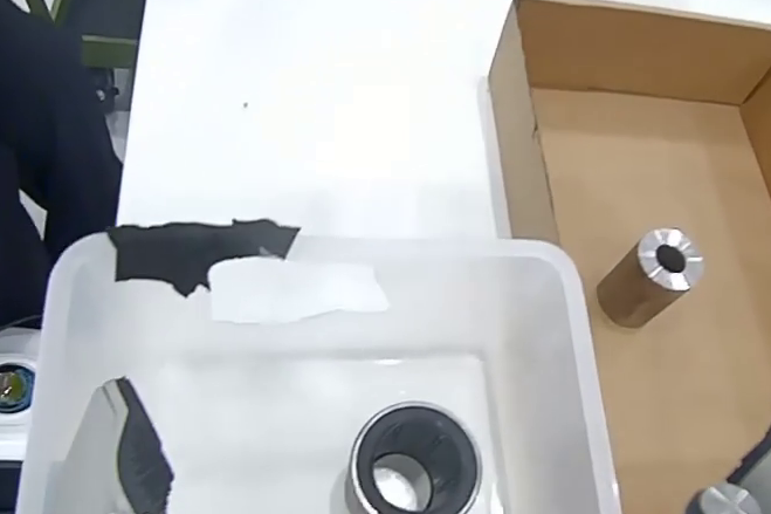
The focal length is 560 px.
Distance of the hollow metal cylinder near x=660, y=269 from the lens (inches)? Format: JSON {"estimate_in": 11.4}
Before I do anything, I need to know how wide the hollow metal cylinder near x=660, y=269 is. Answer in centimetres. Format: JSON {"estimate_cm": 3.6}
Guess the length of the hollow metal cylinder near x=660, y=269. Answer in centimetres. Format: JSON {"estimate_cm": 6.1}
